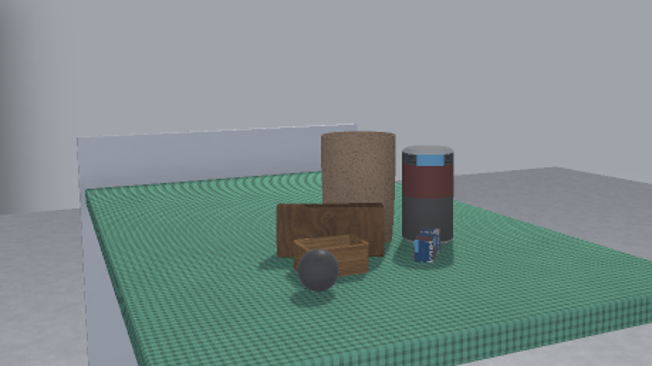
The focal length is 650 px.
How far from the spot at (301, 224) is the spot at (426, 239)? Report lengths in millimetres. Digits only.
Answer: 148
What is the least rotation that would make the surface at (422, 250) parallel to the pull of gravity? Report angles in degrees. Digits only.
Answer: 0
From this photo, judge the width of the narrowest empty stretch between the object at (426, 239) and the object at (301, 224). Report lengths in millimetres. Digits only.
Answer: 38
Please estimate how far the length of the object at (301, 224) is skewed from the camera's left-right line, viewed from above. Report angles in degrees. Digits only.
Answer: 0
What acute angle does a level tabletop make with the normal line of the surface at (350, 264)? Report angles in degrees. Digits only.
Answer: 0
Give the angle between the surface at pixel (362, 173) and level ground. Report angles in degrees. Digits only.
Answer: 89
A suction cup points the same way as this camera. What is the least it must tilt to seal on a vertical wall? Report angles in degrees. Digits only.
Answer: 10
